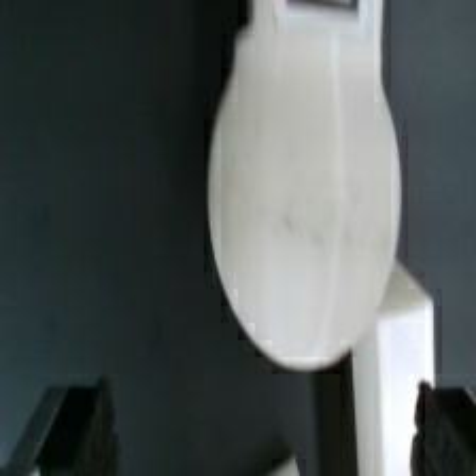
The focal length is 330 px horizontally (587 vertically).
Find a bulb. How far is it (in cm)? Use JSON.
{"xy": [304, 173], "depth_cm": 8.3}
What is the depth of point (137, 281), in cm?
14.5
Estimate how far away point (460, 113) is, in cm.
14.1
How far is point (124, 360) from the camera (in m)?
0.15
